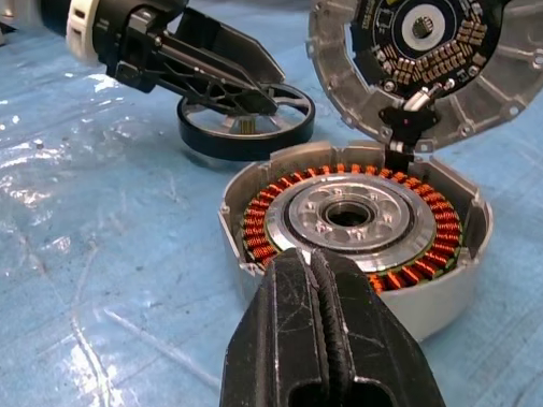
[request] depth from camera for the spot at (18, 97)
Answer in meters.
[reply] 0.412 m
[request] What distance separates the spot at (418, 108) from the camera in meters?
[reply] 0.174 m
[request] Tell me which of the spot at (69, 14) and the spot at (200, 324) is more distant from the lens.
[reply] the spot at (69, 14)
[request] distance from camera to the spot at (252, 334) in meters?
[reply] 0.070 m
[request] How far apart are the spot at (69, 14) and the spot at (341, 202) in real space, point to point in meters?
[reply] 0.181 m
[request] dist the spot at (252, 334) to the spot at (18, 97) in meters?
[reply] 0.440 m
